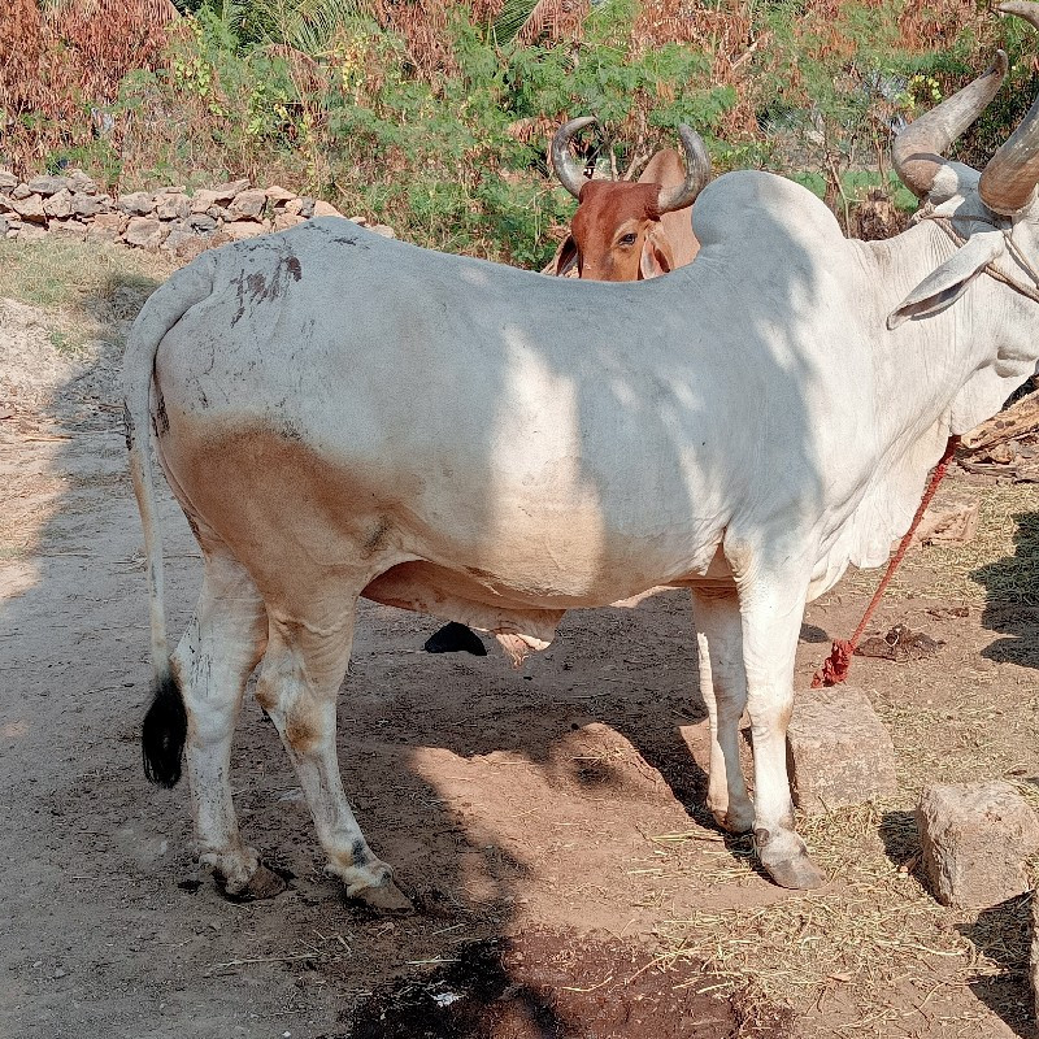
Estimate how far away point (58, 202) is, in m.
12.34
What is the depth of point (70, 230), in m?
12.34
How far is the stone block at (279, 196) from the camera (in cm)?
1257.8
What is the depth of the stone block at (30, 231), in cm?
1211.3
